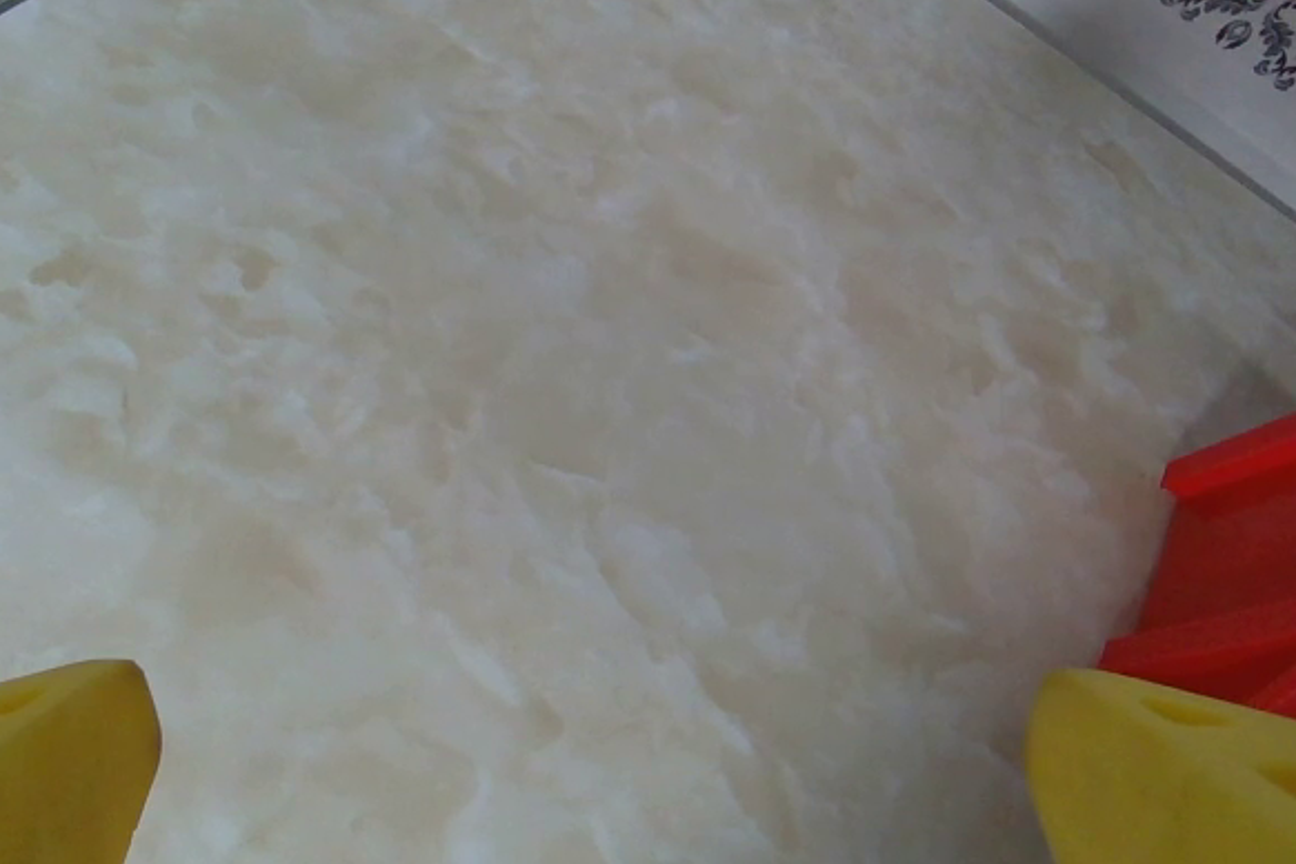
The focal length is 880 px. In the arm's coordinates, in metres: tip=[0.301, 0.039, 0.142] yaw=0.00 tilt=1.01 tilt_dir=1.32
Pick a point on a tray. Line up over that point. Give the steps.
Tray: at (1243, 563)
Spot straight below the gripper: (381, 794)
Offset right in the picture ~ 0.255 m
Offset up in the picture ~ 0.070 m
Picture right, in the arm's axes = (cos(yaw), sin(yaw)) = (cos(0.00), sin(0.00)) = (1.000, 0.000)
Picture up, in the arm's axes = (-sin(yaw), cos(yaw)) = (0.000, 1.000)
Move = offset right * picture right + offset up * picture up = 0.255 * (1.000, 0.000) + 0.070 * (0.000, 1.000) = (0.255, 0.070) m
New position = tip + move = (0.301, 0.039) + (0.255, 0.070) = (0.556, 0.109) m
Length of the move = sqrt(0.255**2 + 0.070**2) = 0.264 m
Lined up before the move (within 0.02 m)? 0.264 >= 0.02, so no
